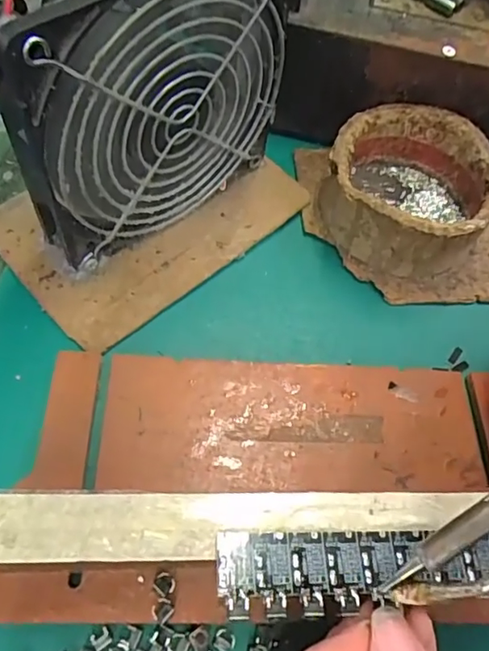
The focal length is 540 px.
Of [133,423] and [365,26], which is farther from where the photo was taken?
[365,26]

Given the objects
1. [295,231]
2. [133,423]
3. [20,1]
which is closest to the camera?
[20,1]

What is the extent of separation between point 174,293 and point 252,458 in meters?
0.085

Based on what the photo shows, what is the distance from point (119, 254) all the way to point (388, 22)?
6.92 inches

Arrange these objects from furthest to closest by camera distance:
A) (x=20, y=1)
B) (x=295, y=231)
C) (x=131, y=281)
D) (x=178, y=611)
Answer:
1. (x=295, y=231)
2. (x=131, y=281)
3. (x=178, y=611)
4. (x=20, y=1)

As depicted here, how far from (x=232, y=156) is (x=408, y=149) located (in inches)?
4.24

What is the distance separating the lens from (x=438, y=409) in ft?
0.764

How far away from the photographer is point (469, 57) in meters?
0.258

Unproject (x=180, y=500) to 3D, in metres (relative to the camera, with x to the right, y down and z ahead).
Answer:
(-0.021, 0.056, 0.173)

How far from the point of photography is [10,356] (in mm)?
232

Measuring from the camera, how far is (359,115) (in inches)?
10.52

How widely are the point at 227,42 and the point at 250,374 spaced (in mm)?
132

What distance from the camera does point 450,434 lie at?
22.9 cm

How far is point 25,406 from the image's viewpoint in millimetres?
220

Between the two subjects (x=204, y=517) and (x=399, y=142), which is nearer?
(x=204, y=517)

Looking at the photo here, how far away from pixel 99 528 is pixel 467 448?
5.93 inches

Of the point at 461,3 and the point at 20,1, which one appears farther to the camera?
the point at 461,3

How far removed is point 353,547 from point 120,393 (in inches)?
4.26

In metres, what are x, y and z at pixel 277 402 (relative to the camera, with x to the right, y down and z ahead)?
(0.014, 0.033, 0.227)

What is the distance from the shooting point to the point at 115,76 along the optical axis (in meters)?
0.178

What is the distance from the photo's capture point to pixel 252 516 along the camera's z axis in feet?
0.566

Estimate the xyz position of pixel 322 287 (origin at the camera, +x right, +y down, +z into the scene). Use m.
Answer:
(0.039, -0.019, 0.267)

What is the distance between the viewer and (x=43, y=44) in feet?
0.501
